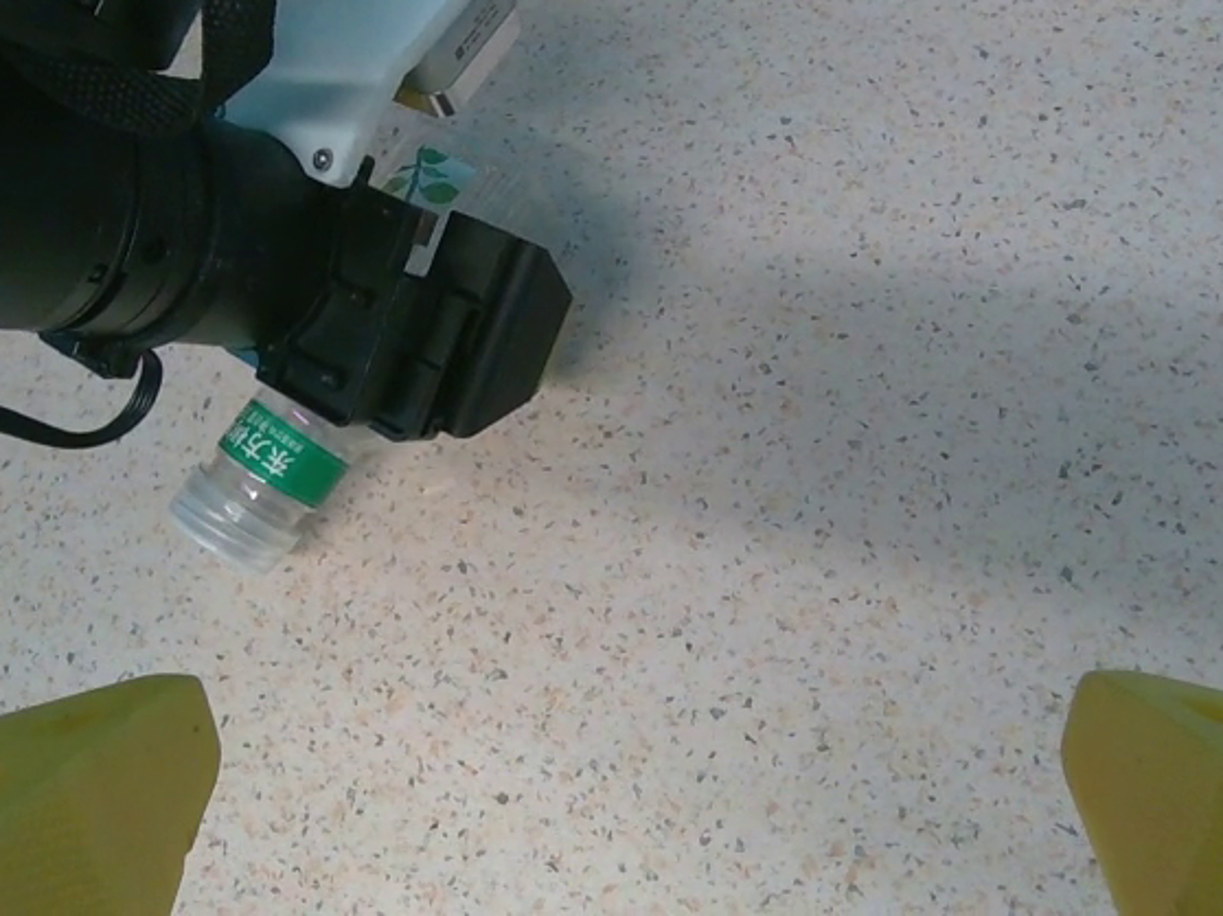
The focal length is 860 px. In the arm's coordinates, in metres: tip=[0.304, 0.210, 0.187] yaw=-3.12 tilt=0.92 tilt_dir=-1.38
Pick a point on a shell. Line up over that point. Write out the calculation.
Shell: at (380, 40)
Spot straight below the gripper: (766, 767)
Gap right in the picture ≈ -0.071 m
Gap up in the picture ≈ 0.164 m
Picture right, in the arm's axes = (cos(yaw), sin(yaw)) = (cos(-3.12), sin(-3.12)) = (-1.000, -0.022)
Picture up, in the arm's axes = (-sin(yaw), cos(yaw)) = (0.022, -1.000)
Move = gap right × picture right + gap up × picture up = -0.071 × (-1.000, -0.022) + 0.164 × (0.022, -1.000) = (0.075, -0.162) m
Target = tip + move = (0.304, 0.210) + (0.075, -0.162) = (0.379, 0.048) m
Length of the move = √(0.075² + (-0.162)²) = 0.179 m
Lined up before the move (within 0.02 m)? 0.179 ≥ 0.02, so no
